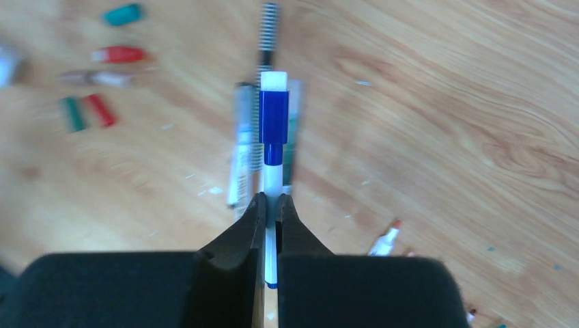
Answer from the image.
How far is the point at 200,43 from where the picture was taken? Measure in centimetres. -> 24 cm
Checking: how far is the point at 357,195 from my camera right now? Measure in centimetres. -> 23 cm
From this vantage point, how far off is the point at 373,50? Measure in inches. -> 8 in
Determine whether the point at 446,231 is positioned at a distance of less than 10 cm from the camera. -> no
